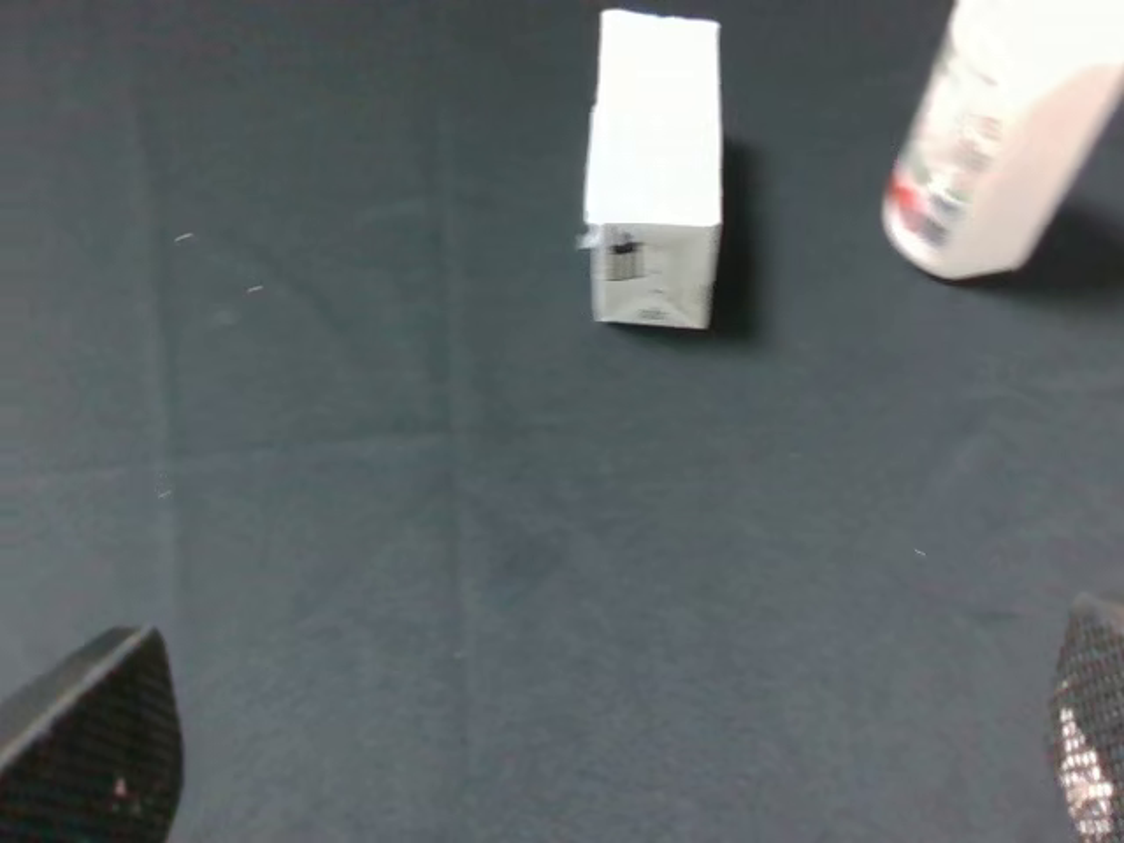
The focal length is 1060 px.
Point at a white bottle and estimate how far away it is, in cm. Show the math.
Position in the image: (1028, 74)
Edge pixels: (926, 98), (1084, 158)
Span in the image = √((1084 - 926)² + (158 - 98)²) = 169 px
Actual span ≈ 5.7 cm
Depth = focal length · actual span / span in the image = 1060 · 5.7 / 169 = 35.8 cm
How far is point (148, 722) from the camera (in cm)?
10.1
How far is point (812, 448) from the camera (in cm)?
38.7
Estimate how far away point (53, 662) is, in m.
0.345
